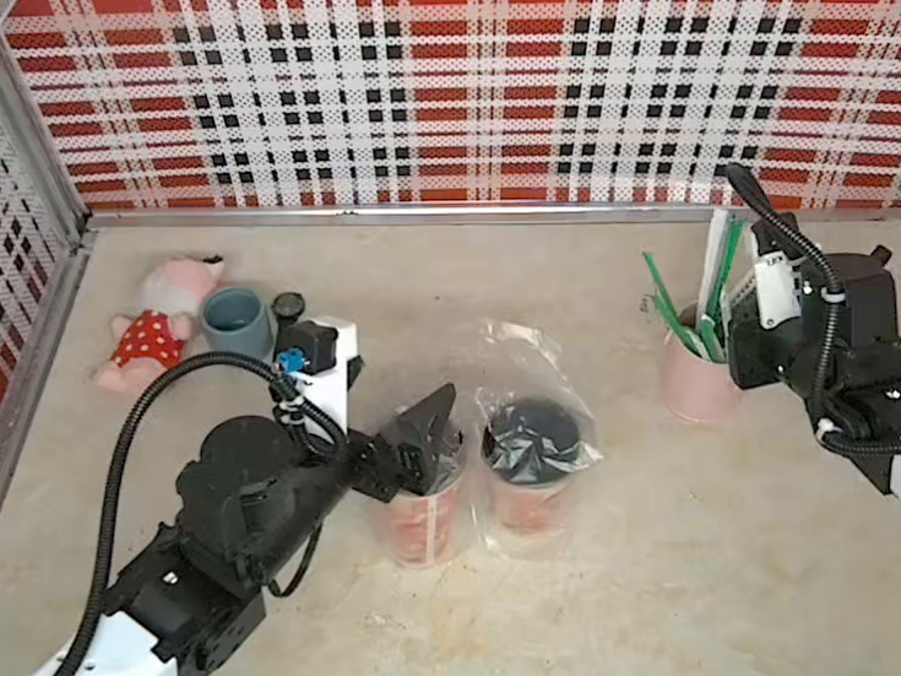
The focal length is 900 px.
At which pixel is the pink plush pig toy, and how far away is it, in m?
(147, 345), 1.020 m
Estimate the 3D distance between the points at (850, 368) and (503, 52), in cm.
61.4
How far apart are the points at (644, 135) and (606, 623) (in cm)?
64.0
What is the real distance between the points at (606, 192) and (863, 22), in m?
0.389
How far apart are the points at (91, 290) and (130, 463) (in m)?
0.599
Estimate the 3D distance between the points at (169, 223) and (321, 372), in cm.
74.3
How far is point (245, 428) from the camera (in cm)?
58.2
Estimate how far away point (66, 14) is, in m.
1.035
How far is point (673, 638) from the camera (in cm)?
87.2
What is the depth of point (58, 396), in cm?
107.2
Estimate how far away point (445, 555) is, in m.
0.909
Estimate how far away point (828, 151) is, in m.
1.212
